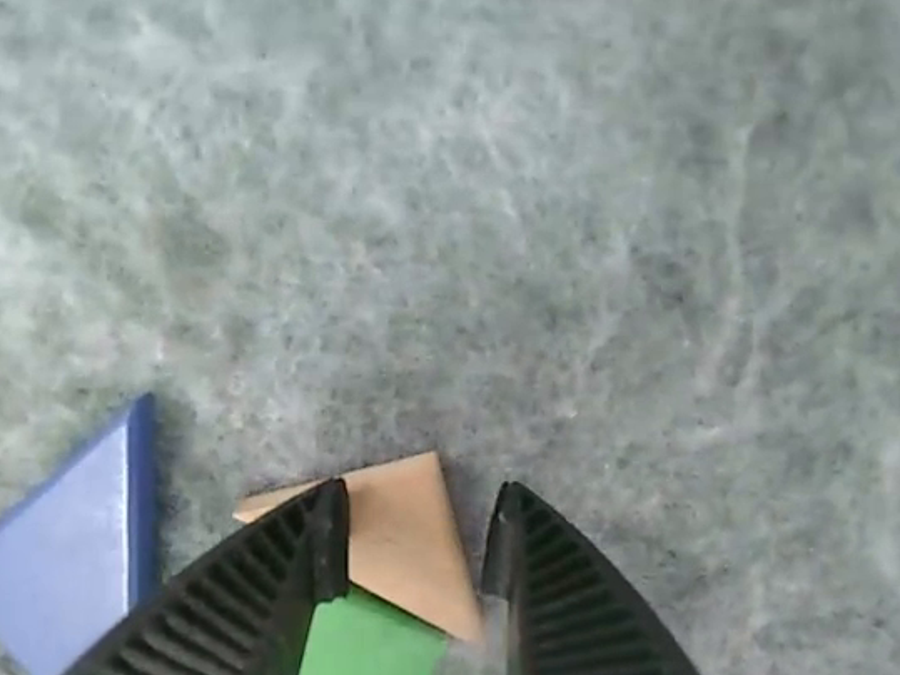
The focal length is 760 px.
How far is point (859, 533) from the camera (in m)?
0.129
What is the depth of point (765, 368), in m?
0.123
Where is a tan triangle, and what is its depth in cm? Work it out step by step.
Position in the image: (404, 540)
Edge pixels: (379, 464), (421, 617)
Apparent span = √((421 − 379)² + (617 − 464)²) = 159 px
Actual span ≈ 2.7 cm
Depth = focal length × actual span / apparent span = 760 × 2.7 / 159 = 12.9 cm
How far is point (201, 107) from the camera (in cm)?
11.5
